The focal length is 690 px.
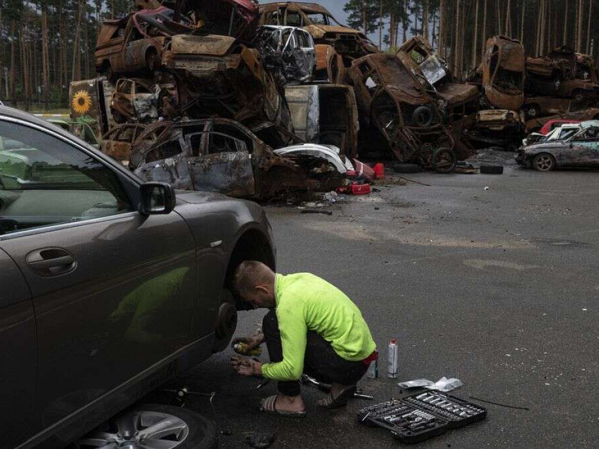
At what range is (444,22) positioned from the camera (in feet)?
162

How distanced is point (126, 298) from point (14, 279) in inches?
27.2

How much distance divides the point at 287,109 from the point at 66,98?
2180 inches

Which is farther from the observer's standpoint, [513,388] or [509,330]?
[509,330]

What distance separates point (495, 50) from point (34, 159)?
91.4 feet

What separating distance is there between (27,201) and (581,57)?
33829mm

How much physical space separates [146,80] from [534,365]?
16.5 meters

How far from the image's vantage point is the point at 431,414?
3835mm

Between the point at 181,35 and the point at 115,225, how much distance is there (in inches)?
447

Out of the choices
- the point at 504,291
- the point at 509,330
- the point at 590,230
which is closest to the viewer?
the point at 509,330

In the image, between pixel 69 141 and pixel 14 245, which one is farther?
pixel 69 141

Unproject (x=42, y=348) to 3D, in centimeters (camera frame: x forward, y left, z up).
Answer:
(250, 92, -45)

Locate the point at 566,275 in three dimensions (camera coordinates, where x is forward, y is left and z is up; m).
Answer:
(7.53, -2.96, -0.56)

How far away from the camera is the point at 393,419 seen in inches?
149

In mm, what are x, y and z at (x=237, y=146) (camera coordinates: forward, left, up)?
(12379, 1103, 1410)

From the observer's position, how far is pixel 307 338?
379 cm

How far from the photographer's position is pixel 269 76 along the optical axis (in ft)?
48.7

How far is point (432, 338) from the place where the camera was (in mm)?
5328

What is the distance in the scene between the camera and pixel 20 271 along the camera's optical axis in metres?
2.43

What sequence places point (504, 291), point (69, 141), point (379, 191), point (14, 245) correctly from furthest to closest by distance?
point (379, 191)
point (504, 291)
point (69, 141)
point (14, 245)

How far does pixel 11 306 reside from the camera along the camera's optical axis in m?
2.35

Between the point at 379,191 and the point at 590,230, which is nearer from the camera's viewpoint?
the point at 590,230

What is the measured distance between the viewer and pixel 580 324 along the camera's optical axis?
5683 mm
